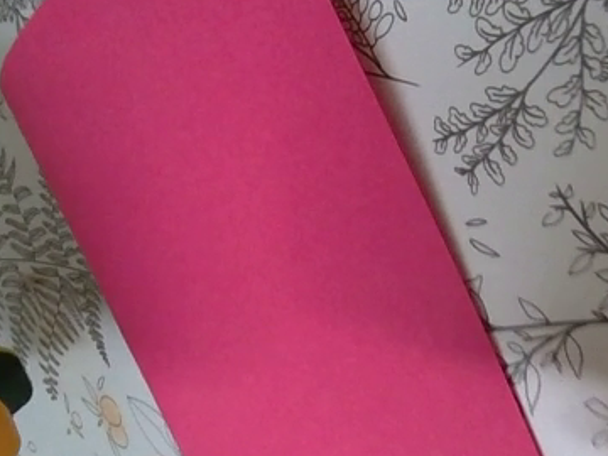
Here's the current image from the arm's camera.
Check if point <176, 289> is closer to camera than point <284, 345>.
no
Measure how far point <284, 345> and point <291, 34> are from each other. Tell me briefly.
Roughly 63 mm.
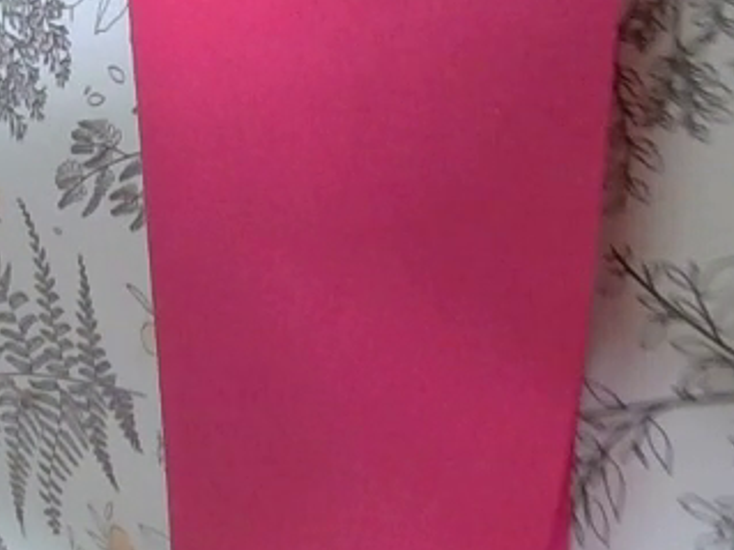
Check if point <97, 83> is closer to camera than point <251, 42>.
no
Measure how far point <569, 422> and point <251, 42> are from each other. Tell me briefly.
Roughly 76 mm.
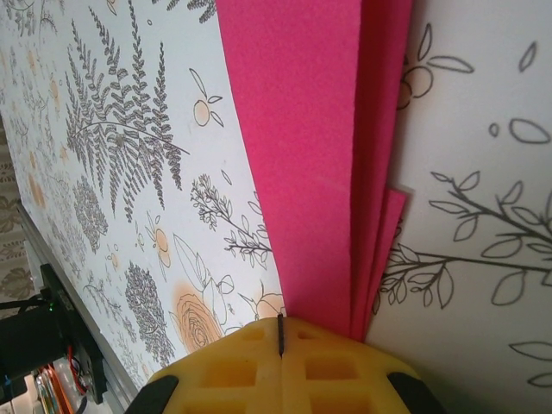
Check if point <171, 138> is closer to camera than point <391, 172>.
no
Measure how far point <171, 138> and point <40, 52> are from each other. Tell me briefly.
Roughly 184 mm.
